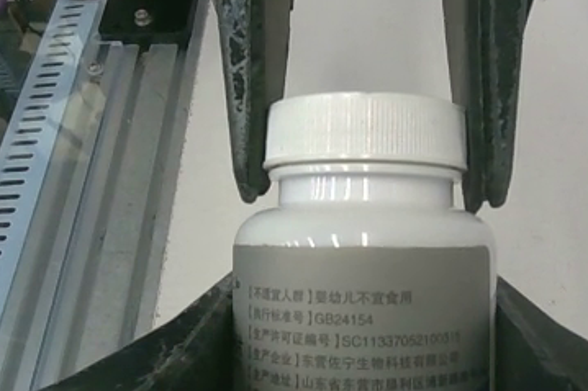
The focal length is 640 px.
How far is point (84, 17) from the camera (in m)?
0.509
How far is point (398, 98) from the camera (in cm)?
10.8
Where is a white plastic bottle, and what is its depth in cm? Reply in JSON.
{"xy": [364, 280], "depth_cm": 10.0}
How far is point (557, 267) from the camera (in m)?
0.378
